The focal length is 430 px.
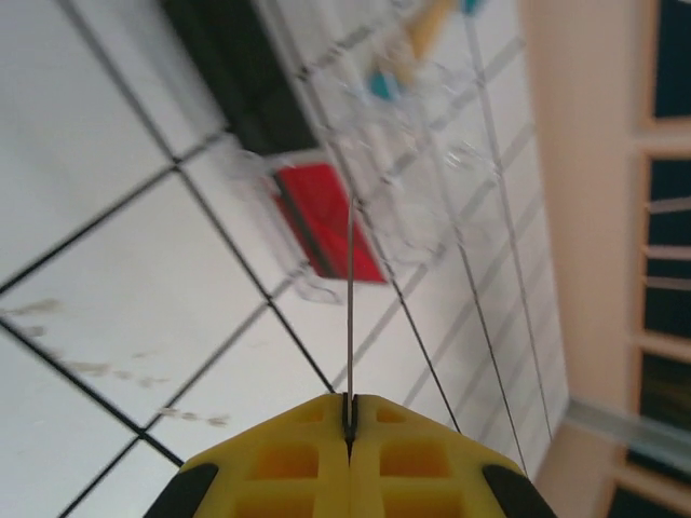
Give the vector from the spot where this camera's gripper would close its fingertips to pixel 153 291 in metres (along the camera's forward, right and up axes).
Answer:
(0.121, -0.097, 0.019)

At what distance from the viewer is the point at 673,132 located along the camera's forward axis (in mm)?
454

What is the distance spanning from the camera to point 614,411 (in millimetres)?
823

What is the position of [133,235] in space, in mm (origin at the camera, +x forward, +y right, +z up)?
(204, -101, 12)

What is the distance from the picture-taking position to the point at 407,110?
336mm

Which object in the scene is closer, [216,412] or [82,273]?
[82,273]

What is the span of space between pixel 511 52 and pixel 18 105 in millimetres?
440

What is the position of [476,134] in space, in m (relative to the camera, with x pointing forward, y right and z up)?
(0.418, 0.131, 0.125)

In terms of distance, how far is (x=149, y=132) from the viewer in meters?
0.201

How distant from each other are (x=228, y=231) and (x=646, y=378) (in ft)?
2.558

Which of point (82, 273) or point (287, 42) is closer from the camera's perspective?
point (82, 273)

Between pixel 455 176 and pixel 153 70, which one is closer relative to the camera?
pixel 153 70

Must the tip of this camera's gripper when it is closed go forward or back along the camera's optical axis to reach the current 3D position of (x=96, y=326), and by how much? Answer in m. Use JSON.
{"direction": "forward", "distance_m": 0.105}

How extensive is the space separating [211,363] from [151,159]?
117mm

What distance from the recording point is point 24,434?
0.605ft

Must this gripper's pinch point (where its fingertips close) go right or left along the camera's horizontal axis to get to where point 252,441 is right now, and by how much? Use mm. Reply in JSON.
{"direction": "left", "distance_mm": 17}

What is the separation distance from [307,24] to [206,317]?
18.3cm

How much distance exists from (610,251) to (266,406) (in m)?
0.538

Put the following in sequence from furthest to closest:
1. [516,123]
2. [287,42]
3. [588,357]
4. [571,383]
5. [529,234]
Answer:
[571,383] > [588,357] > [529,234] > [516,123] > [287,42]

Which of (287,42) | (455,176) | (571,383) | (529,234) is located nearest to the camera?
(287,42)

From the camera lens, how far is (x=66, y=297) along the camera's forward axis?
0.615 ft

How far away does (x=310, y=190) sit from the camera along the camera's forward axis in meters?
0.234

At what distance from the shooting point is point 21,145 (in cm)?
16.7

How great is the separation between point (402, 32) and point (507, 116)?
0.202 m

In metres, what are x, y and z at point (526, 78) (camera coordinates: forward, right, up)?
(0.477, 0.206, 0.207)

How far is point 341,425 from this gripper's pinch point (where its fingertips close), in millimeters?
19

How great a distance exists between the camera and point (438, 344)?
1.418 feet
